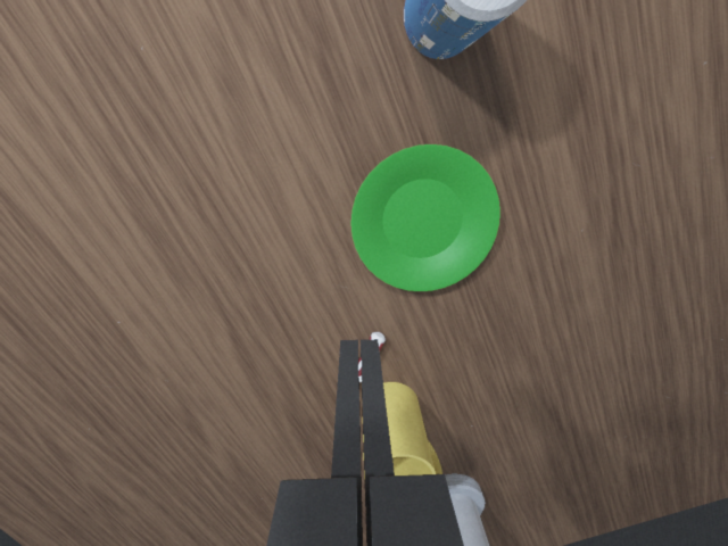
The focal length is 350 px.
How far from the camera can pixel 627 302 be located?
411mm

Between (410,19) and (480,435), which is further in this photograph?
(480,435)

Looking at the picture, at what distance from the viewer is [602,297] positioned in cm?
40.8

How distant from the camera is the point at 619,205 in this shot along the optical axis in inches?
14.49

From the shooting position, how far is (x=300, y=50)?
1.014ft

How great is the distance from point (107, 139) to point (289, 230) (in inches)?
7.33

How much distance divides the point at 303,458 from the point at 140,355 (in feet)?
0.826

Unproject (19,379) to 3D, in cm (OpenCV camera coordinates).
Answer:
(-41.8, 12.9, 42.7)

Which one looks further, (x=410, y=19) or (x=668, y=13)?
(x=668, y=13)

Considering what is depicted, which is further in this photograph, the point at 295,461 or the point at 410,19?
the point at 295,461

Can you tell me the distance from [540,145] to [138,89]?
379 mm

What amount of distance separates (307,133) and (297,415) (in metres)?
0.344

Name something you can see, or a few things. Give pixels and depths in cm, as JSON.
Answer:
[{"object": "plate", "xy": [425, 217], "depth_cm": 36.3}, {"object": "mug", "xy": [408, 433], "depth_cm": 37.0}]

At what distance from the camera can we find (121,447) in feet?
1.548

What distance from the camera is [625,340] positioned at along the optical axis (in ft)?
1.413

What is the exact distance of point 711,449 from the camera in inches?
19.83

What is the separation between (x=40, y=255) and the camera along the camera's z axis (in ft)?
1.217

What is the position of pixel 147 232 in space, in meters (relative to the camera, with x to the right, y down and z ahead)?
(-0.225, -0.042, 0.365)
